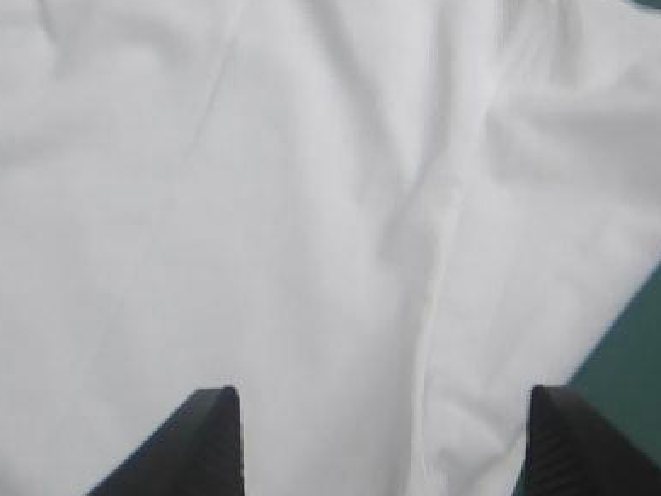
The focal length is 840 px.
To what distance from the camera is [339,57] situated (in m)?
0.33

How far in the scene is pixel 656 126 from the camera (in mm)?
316

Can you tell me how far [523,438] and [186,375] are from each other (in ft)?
0.41

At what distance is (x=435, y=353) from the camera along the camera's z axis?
298 mm

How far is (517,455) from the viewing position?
0.969ft

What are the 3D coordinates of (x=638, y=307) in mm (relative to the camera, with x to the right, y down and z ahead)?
(113, 22, 306)

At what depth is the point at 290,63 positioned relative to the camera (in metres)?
0.33

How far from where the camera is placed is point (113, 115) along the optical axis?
1.139 feet

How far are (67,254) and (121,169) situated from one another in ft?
0.13

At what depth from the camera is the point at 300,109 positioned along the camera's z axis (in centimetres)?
32.5

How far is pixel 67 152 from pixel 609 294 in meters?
0.22

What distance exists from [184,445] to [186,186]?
0.24 m

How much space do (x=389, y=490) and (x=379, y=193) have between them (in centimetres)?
10.3

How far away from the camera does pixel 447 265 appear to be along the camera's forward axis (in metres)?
0.30

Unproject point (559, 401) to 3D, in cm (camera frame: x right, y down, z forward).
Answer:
(3.0, 2.0, 11.0)

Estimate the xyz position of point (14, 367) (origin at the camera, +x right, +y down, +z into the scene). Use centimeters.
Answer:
(-12.0, 4.5, 32.9)

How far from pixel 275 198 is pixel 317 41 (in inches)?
2.54

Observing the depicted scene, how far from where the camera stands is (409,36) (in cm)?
32.6
